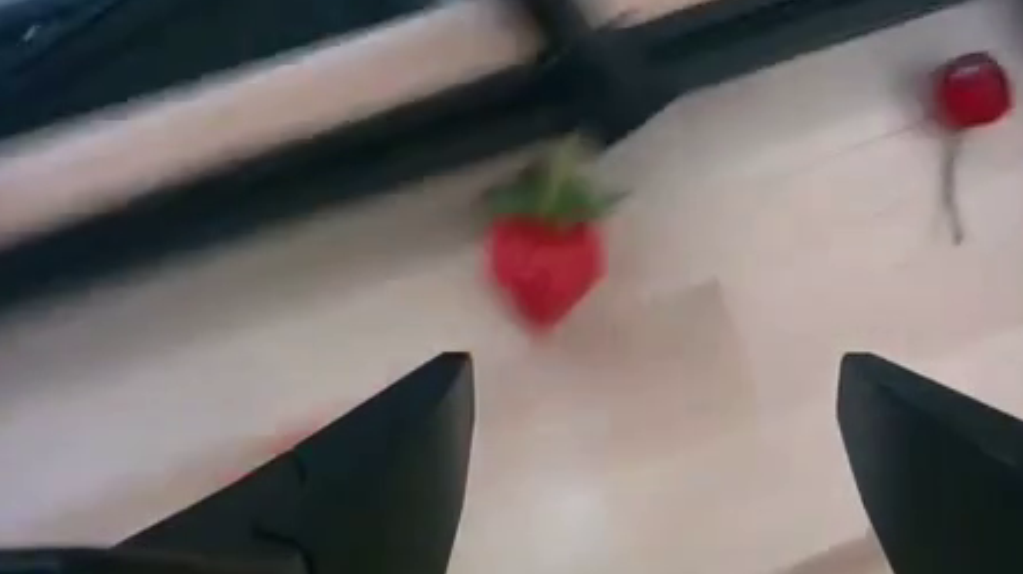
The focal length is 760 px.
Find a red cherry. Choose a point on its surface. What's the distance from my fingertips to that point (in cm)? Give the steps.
Where the fingertips would meet: at (678, 386), depth: about 10.9 cm
Red cherry: at (970, 82), depth: about 20.6 cm
Forward = object depth - fingertip depth = 20.6 - 10.9 = 9.7 cm
Right of the fingertips: about 9.0 cm
Down from the fingertips: about -6.7 cm
Straight-line distance = sqrt(forward^2 + right^2 + down^2) = sqrt(9.7^2 + 9.0^2 + (-6.7)^2) = 14.8 cm
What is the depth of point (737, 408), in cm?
21.7
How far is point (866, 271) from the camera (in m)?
0.218
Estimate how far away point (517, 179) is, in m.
0.203
